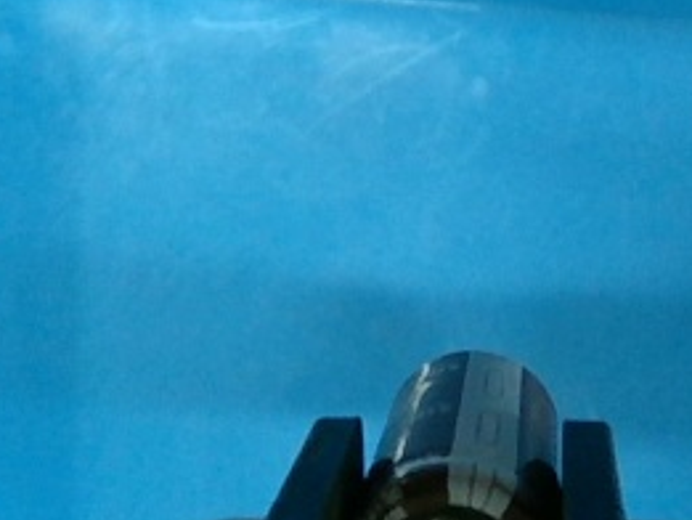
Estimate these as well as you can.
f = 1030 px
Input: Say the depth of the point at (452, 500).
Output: The point at (452, 500) sits about 13.9 cm away.
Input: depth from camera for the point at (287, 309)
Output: The point at (287, 309) sits about 22.6 cm away.
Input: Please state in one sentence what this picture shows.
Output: The picture shows a shiny, dark silver cylinder between two black gripper fingers, in front of a plain blue surface with faint light scratches.
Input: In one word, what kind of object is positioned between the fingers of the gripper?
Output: Cylinder
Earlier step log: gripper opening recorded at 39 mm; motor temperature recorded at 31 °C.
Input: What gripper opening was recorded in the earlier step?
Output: It was 39 mm.
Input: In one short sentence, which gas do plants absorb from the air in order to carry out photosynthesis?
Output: Plants absorb carbon dioxide for photosynthesis.
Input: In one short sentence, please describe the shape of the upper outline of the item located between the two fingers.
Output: Its upper outline is a rounded arch.
